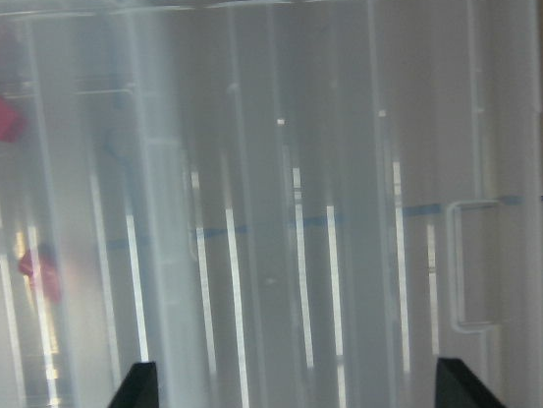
Query: Any idea how far the spot at pixel [509, 312] is from the spot at pixel [299, 321] in cm? No need to be exact. Reply in plain English.
Result: That's roughly 23 cm.
Query: Tell me how far into the scene the spot at pixel [509, 312] sits, measured from the camera. Answer in cm. No need to be exact. Reply in plain English.
Result: 49 cm or so.
Query: Camera distance of the spot at pixel [359, 39] in cm? No need to be exact. Reply in plain English.
Result: Depth: 46 cm.
Query: In this picture, how far from the camera is the spot at pixel [272, 112] in cm? No need to be exact. Reply in plain English.
Result: 46 cm, roughly.
Query: Checking: how far is the spot at pixel [345, 95] from my camera right now in cm? No need to be exact. Reply in plain English.
Result: It's about 46 cm away.
Query: What distance separates the spot at pixel [299, 321] from the camera in cm? No need to be exact. Reply in plain English.
Result: Maybe 48 cm.
